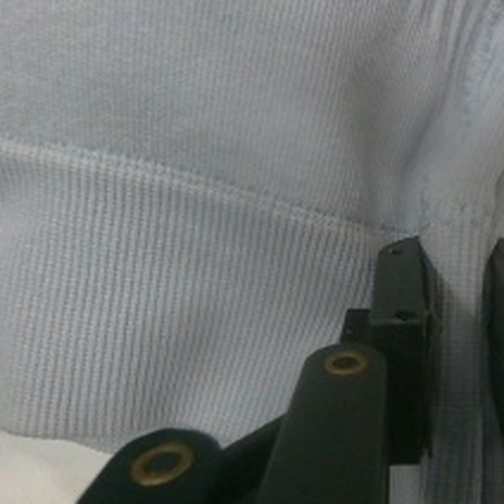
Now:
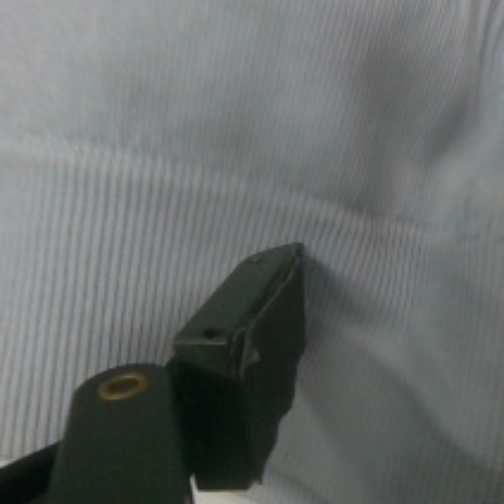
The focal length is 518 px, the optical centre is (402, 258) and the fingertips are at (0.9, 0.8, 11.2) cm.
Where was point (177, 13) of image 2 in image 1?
[177, 29]
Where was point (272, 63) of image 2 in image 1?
[266, 77]
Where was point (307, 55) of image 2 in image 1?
[299, 69]
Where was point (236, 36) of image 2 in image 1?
[233, 52]
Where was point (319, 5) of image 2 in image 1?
[310, 22]
